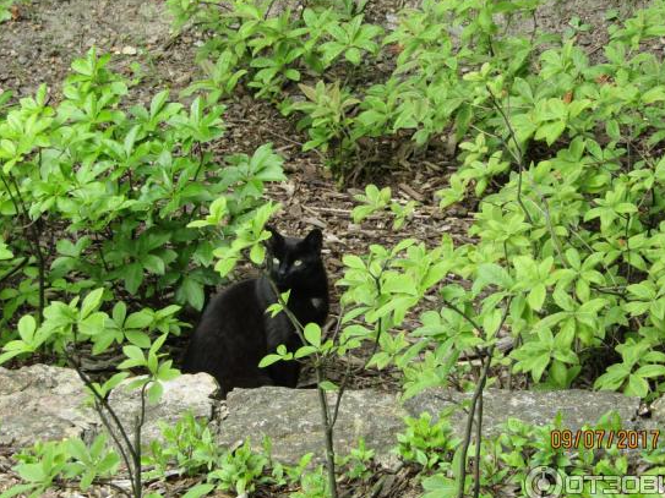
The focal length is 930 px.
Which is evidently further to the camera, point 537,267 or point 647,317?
point 647,317

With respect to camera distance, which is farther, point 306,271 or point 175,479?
point 306,271

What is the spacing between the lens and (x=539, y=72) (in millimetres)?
5843

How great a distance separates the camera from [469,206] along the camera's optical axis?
628 cm

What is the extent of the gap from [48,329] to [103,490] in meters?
0.95

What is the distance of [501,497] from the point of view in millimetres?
2991

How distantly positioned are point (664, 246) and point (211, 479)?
2253 mm

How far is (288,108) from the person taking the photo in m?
6.51

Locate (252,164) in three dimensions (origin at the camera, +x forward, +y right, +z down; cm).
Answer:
(495, -43, -45)

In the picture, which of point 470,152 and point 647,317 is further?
point 470,152

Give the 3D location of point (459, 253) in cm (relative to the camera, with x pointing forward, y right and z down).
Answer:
(368, 51, 2)

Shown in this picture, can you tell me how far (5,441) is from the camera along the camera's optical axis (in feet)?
11.7

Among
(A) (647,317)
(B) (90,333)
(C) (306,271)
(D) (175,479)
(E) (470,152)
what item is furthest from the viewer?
(E) (470,152)

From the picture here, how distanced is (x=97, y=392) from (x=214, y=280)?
2462 millimetres

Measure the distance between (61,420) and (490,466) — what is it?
68.6 inches

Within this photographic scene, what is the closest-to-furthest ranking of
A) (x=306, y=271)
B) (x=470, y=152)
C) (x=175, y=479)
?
(x=175, y=479)
(x=306, y=271)
(x=470, y=152)

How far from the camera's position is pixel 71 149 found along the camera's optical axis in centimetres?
458

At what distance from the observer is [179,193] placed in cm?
464

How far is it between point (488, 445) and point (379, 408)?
0.61 metres

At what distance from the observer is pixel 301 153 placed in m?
6.80

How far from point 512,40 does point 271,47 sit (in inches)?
73.7

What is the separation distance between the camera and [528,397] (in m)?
3.70

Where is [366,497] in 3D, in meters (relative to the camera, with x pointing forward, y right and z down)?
(3.14, 0.12, 0.84)
